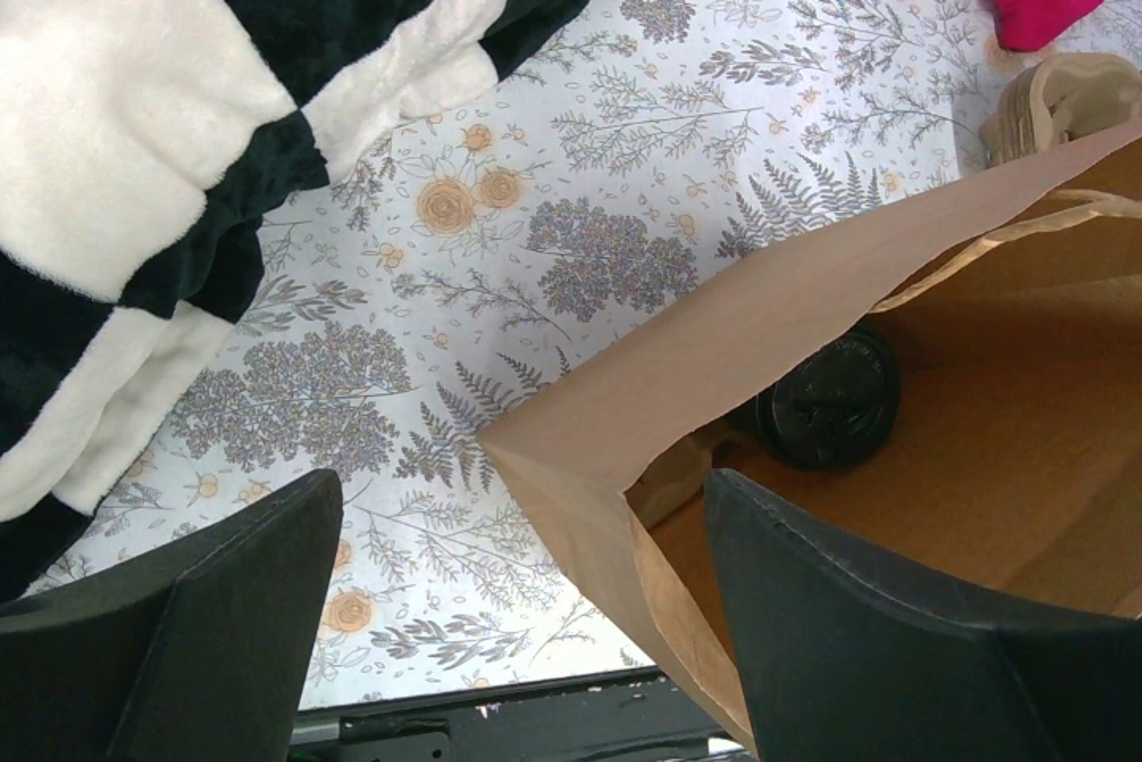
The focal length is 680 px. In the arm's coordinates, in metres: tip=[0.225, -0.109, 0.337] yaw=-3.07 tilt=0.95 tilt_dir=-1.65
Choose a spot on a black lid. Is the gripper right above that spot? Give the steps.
Black lid: pixel (828, 405)
Spot straight below the gripper: (434, 444)
Error right in the image ≈ 0.203 m
Error up in the image ≈ 0.023 m
Image right, in the arm's axes = (cos(yaw), sin(yaw)) = (cos(-3.07), sin(-3.07)) = (-0.997, -0.072)
Image up, in the arm's axes = (-sin(yaw), cos(yaw)) = (0.072, -0.997)
Move = error right × image right + error up × image up = 0.203 × (-0.997, -0.072) + 0.023 × (0.072, -0.997) = (-0.201, -0.038) m
New position = tip + move = (0.225, -0.109) + (-0.201, -0.038) = (0.024, -0.147) m
Distance to move = √((-0.201)² + (-0.038)²) = 0.205 m
Lined up (within 0.02 m)? 0.205 ≥ 0.02, so no
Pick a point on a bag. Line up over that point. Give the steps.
Bag: pixel (1030, 484)
Spot straight below the gripper: (434, 444)
Error right in the image ≈ 0.218 m
Error up in the image ≈ -0.013 m
Image right, in the arm's axes = (cos(yaw), sin(yaw)) = (cos(-3.07), sin(-3.07)) = (-0.997, -0.072)
Image up, in the arm's axes = (-sin(yaw), cos(yaw)) = (0.072, -0.997)
Move = error right × image right + error up × image up = 0.218 × (-0.997, -0.072) + (-0.013) × (0.072, -0.997) = (-0.218, -0.003) m
New position = tip + move = (0.225, -0.109) + (-0.218, -0.003) = (0.007, -0.112) m
Distance to move = √((-0.218)² + (-0.003)²) = 0.218 m
Lined up to begin with (within 0.02 m)? 0.218 ≥ 0.02, so no
